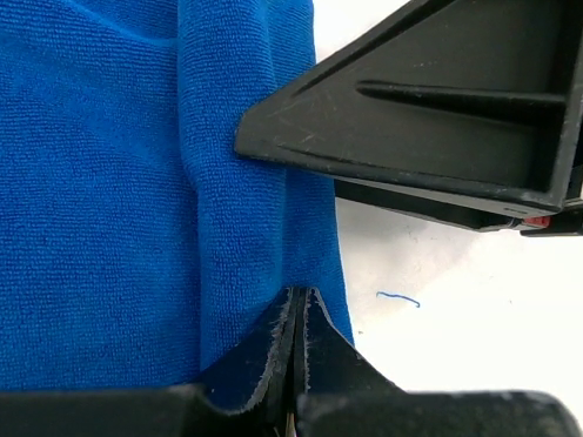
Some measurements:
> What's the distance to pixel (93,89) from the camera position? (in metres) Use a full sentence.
Pixel (93,89) has a depth from the camera of 0.143 metres.
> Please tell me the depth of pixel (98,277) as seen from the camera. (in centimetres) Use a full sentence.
In this image, the depth of pixel (98,277) is roughly 13.3 centimetres.
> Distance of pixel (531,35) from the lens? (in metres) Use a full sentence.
The z-distance from the camera to pixel (531,35) is 0.101 metres.
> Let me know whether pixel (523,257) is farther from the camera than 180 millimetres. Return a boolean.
True
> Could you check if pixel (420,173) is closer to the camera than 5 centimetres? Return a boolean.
False
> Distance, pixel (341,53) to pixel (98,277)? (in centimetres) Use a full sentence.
The Euclidean distance from pixel (341,53) to pixel (98,277) measures 9.0 centimetres.
